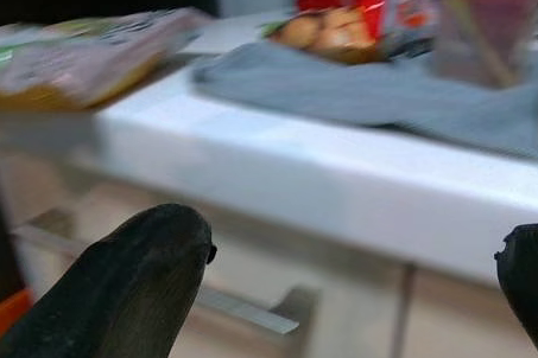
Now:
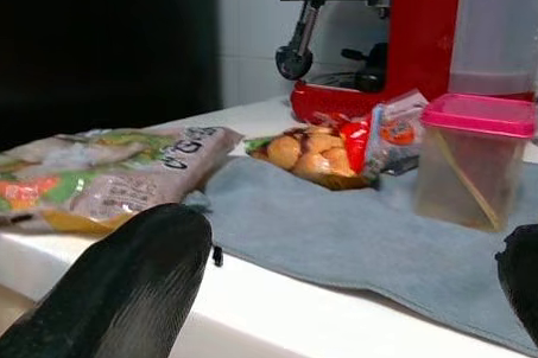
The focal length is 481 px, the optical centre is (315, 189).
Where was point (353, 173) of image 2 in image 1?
[371, 44]
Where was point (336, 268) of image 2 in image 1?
[362, 114]
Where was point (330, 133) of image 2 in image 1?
[347, 9]
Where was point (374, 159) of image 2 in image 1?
[390, 32]
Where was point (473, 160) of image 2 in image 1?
[489, 20]
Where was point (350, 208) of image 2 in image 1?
[369, 75]
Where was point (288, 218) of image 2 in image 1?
[309, 83]
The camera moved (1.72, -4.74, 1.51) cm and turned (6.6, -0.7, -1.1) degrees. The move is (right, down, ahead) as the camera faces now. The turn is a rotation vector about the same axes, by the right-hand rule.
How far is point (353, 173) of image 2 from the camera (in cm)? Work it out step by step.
Match in image 1: (371, 44)
Lens distortion: small
Without the rotation = (371, 44) rotated by (-6.6, 0.7, 1.1) degrees = (378, 104)
Shift in y = 104 - 173 = -69 px
Pixels from centre = 104 - 189 = -85 px
Depth = (focal length * move down - pixels from centre * move ahead) / shift = (481 * (-4.74) - (-85) * 1.51) / (-69) = (-2279.94 - (-128.35)) / (-69) = -2151.59 / (-69) = 31.2 cm
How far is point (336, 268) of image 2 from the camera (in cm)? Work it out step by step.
Match in image 1: (362, 114)
Lens distortion: small
Without the rotation = (362, 114) rotated by (-6.6, 0.7, 1.1) degrees = (368, 171)
Shift in y = 171 - 268 = -97 px
Pixels from centre = 171 - 189 = -18 px
Depth = (focal length * move down - pixels from centre * move ahead) / shift = (481 * (-4.74) - (-18) * 1.51) / (-97) = (-2279.94 - (-27.18)) / (-97) = -2252.76 / (-97) = 23.2 cm
